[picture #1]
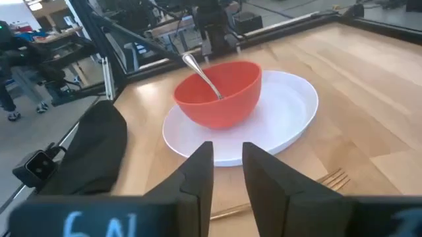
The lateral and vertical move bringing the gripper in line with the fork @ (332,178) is 12.6 centimeters to the right and 9.0 centimeters down.
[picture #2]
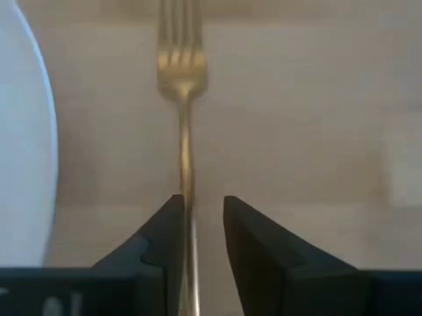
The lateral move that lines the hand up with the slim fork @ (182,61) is 1.0 centimeters to the left.
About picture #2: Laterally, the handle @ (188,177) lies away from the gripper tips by 0.7 centimeters to the left.
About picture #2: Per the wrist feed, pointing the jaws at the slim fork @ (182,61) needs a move up.
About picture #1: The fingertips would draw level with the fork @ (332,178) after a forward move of 10.4 centimeters.
